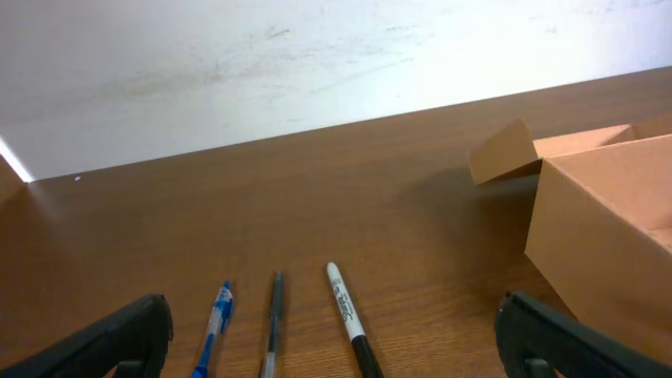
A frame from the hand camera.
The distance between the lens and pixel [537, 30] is 561 mm.
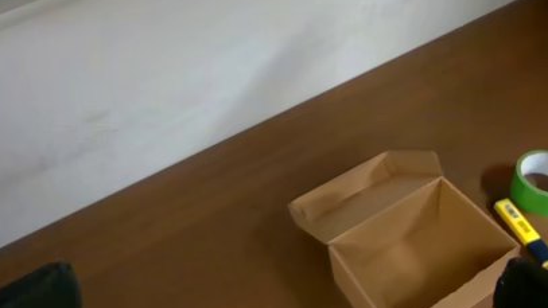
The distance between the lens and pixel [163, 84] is 739 mm.
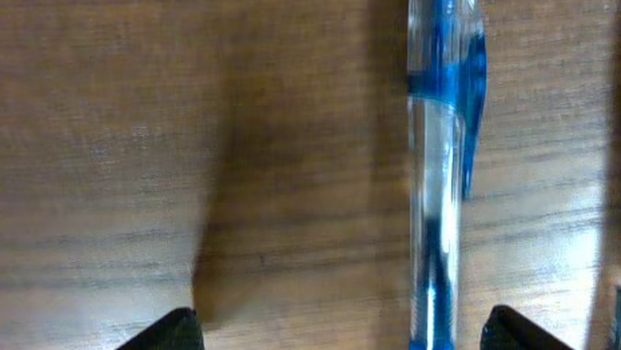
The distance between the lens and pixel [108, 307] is 103 mm.
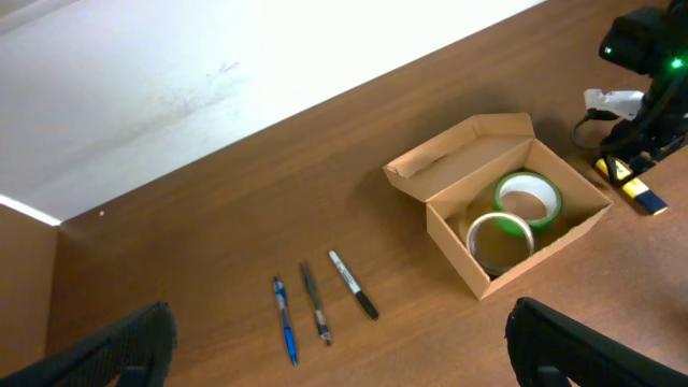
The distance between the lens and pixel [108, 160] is 694 mm.
